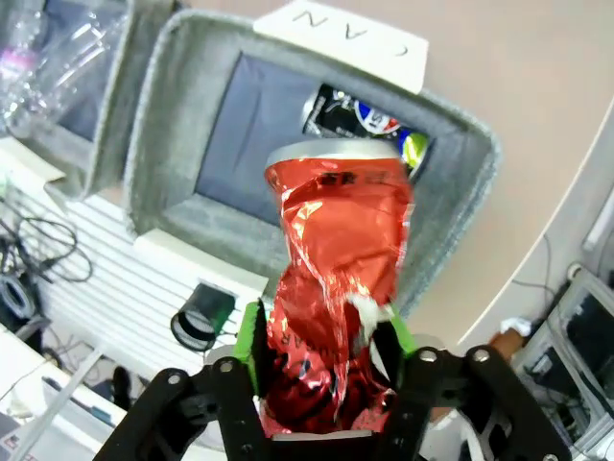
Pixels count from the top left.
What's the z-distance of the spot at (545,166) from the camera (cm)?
About 31.7 cm.
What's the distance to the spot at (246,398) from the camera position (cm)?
I'd estimate 9.1 cm.
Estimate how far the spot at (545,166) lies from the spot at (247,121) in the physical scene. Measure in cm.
I'd say 32.8 cm.
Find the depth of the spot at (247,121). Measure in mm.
348 mm, roughly.
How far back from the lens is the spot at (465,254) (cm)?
I'd say 36.4 cm.
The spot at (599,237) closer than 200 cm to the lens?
yes
